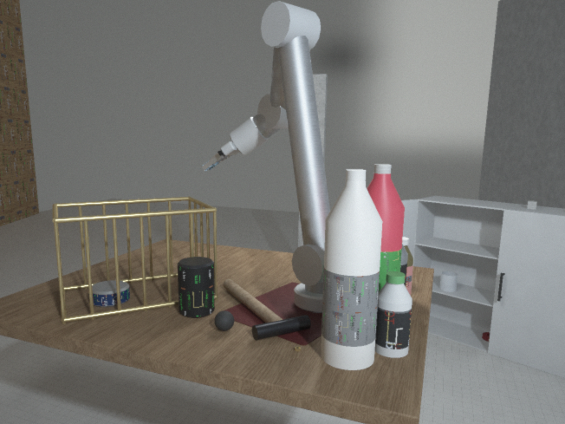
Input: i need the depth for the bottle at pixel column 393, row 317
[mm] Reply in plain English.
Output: Roughly 726 mm from the viewpoint.
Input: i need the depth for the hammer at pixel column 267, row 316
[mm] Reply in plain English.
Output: Roughly 842 mm from the viewpoint.
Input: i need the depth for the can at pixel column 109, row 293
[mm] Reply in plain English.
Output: Roughly 918 mm from the viewpoint.
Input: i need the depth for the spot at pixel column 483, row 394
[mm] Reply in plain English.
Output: Roughly 1694 mm from the viewpoint.
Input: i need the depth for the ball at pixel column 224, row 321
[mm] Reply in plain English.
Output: Roughly 805 mm from the viewpoint.
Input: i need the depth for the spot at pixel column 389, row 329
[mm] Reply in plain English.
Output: Roughly 732 mm from the viewpoint.
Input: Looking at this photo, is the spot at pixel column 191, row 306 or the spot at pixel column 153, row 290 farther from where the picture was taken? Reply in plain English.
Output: The spot at pixel column 153, row 290 is farther.
